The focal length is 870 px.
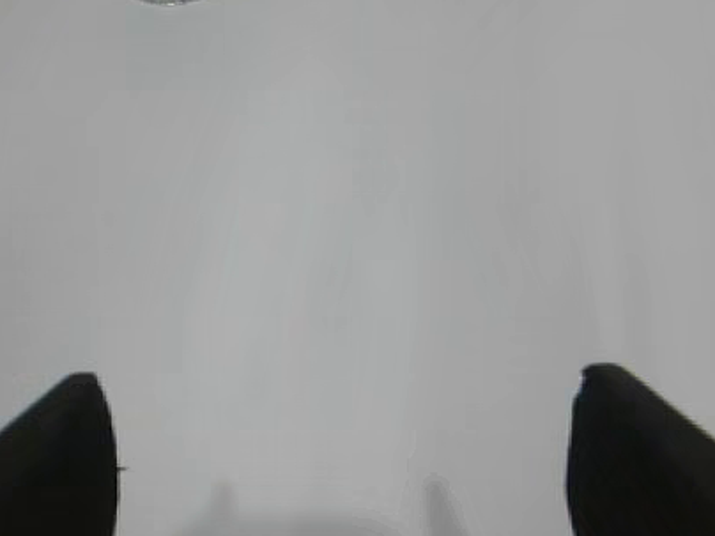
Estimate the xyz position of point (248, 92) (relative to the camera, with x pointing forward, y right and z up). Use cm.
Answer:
(38.2, -4.8, 7.7)

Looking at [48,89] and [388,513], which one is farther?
[48,89]

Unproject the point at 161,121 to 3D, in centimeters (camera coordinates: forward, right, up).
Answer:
(37.1, -8.4, 6.3)

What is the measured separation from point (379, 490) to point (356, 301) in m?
0.071

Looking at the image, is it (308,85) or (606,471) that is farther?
(308,85)

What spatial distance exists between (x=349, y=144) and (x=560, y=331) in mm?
118

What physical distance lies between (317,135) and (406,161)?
4.0cm

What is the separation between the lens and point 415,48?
395mm

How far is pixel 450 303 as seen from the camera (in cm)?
31.9

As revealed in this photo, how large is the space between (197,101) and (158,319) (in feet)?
0.363

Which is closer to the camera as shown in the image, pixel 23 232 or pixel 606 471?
pixel 606 471

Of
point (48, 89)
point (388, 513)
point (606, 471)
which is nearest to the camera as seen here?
point (606, 471)

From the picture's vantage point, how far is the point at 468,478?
0.282 metres

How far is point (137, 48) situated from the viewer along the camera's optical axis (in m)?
0.396

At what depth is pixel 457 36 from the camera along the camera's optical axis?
1.315 ft

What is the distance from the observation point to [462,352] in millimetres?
307

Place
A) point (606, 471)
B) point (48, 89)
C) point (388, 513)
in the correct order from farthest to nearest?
point (48, 89), point (388, 513), point (606, 471)

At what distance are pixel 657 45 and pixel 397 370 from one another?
0.209 meters

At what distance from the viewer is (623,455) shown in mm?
100

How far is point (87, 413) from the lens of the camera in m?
0.109

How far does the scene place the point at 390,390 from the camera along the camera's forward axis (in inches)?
11.79

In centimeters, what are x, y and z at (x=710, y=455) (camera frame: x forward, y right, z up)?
(9.3, 3.7, -2.0)

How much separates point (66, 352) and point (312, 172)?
118 millimetres
